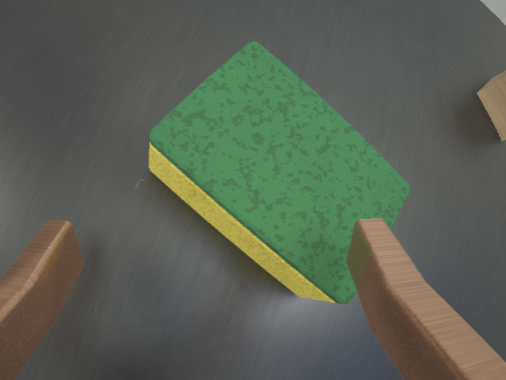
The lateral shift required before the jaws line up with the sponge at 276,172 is 2.1 centimeters to the right.
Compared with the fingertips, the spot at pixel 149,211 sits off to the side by 2.8 centimeters to the left.
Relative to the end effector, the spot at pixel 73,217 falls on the left.
